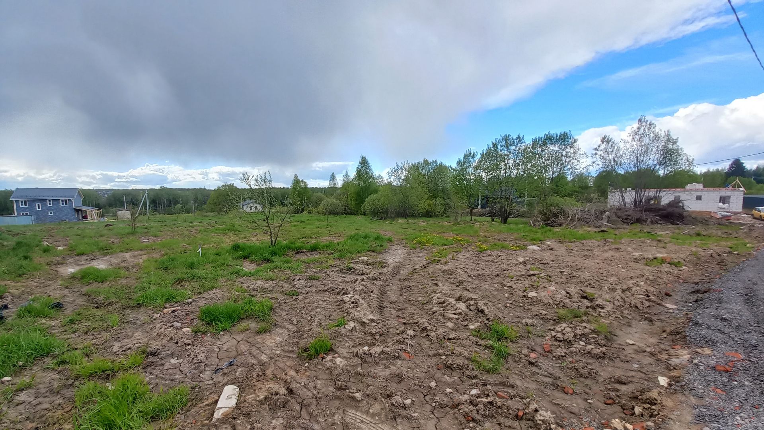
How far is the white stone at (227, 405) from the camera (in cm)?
302.3
